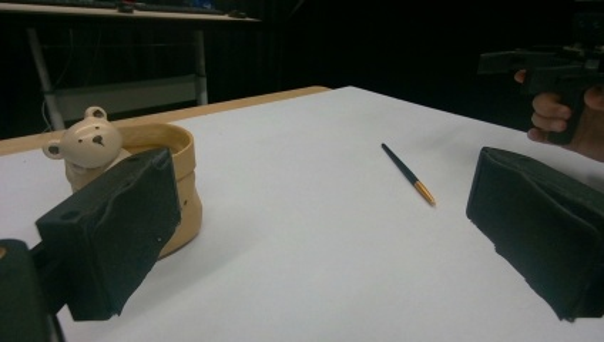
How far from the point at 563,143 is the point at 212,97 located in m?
2.503

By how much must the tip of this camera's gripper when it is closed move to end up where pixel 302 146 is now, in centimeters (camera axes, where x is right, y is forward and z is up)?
(-0.9, 30.6, 3.6)

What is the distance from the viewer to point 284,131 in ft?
1.503

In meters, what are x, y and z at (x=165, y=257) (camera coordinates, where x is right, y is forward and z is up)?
(-0.097, 0.219, -0.061)

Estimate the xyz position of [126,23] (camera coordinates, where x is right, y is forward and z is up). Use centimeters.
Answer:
(-59.8, 104.2, 50.2)

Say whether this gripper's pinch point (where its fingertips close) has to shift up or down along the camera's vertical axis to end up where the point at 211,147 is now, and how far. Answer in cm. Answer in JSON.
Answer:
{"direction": "up", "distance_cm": 3.2}

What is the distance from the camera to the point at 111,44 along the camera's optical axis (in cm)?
164.5

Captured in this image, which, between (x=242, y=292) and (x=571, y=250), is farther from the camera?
(x=242, y=292)

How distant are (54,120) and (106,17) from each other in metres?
0.712

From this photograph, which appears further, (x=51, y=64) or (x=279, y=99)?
(x=51, y=64)

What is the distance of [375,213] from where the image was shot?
293 millimetres

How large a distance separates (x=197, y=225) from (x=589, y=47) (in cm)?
44.5

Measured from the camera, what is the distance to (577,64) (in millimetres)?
296

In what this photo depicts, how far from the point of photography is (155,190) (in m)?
0.074

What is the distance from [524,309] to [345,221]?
14.0 centimetres

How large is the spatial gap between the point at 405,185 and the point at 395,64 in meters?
0.955

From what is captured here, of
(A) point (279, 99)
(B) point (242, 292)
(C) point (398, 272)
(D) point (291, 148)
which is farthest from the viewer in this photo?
(A) point (279, 99)

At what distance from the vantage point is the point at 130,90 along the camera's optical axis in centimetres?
168.2

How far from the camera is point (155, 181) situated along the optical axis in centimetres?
7.4

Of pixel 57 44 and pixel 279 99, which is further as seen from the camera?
pixel 57 44

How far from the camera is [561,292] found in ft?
0.207

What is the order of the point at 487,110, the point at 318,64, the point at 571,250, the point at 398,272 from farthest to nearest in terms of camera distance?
the point at 318,64
the point at 487,110
the point at 398,272
the point at 571,250

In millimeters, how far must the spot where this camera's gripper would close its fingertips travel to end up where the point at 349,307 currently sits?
122

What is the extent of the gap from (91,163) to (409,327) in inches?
8.02

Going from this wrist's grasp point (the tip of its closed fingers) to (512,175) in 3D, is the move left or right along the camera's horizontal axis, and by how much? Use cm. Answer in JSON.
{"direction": "right", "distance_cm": 4.0}

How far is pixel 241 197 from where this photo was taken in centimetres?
29.5

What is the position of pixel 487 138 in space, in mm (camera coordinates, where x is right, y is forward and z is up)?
(310, 513, 54)
